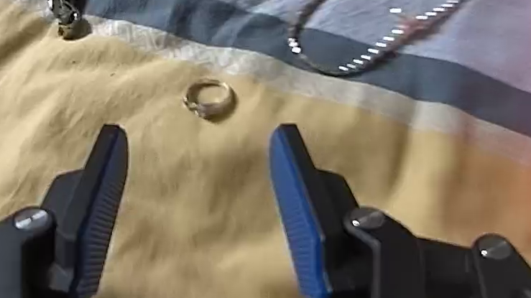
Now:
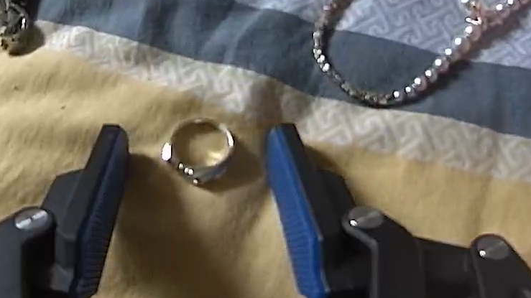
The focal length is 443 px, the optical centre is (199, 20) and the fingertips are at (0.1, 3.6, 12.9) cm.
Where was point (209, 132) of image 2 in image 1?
[213, 86]
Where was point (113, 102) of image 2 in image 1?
[148, 71]
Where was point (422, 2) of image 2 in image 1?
[366, 12]
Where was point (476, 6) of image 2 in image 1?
[405, 16]
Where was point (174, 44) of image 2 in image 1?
[193, 34]
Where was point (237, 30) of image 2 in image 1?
[236, 26]
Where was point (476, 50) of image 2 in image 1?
[403, 45]
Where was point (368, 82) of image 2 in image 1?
[325, 60]
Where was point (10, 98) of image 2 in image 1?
[69, 68]
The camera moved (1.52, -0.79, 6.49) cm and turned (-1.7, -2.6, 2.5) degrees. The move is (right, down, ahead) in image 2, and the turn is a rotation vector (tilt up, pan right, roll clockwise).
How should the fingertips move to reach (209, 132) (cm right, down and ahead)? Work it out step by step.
Same point in image 1: (213, 86)
Lens distortion: small
With the camera's turn undone = (213, 86) rotated by (1.7, 2.6, -2.5) degrees = (236, 72)
Parallax in y = 72 − 132 = -60 px
Pixels from centre = 72 − 20 = 52 px
Depth = (focal length × move down − pixels from centre × move ahead) / parallax = (443 × (-0.79) − 52 × 6.49) / (-60) = (-349.97 − 337.48) / (-60) = -687.45 / (-60) = 11.5 cm
Right of the camera = (x − centre x) × depth / focal length = (209 − 199) × 11.5 / 443 = 0.3 cm
Down from the camera = (y − centre y) × depth / focal length = (132 − 20) × 11.5 / 443 = 2.9 cm
Offset = (right, down, depth) − fingertips = (0.3, 2.9, 11.5) − (0.1, 3.6, 12.9) = (0.2, -0.7, -1.4) cm
Between the fingers? maybe
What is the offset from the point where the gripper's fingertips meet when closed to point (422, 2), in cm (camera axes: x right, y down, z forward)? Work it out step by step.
Same point in image 1: (366, 12)
Lens distortion: too large to triangulate
Depth by eye ≈ 13.5 cm
Right of the camera ≈ 7.5 cm
Down from the camera ≈ -0.6 cm
Offset = (right, down, depth) − fingertips = (7.5, -0.6, 13.5) − (0.1, 3.6, 12.9) = (7.4, -4.2, 0.6) cm
Between the fingers? no
